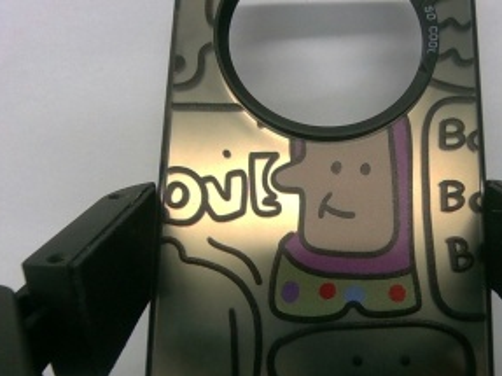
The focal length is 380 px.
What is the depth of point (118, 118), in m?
0.127
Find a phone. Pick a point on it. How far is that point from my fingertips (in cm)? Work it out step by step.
Where the fingertips would meet: pixel (321, 231), depth ≈ 11.2 cm
Phone: pixel (320, 310), depth ≈ 7.9 cm
Forward = object depth − fingertip depth = 7.9 − 11.2 = -3.3 cm
Right of the fingertips ≈ -0.3 cm
Down from the fingertips ≈ 1.4 cm
Total distance = √(forward² + right² + down²) = √((-3.3)² + (-0.3)² + 1.4²) = 3.6 cm
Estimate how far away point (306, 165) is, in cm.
8.4
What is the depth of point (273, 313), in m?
0.079
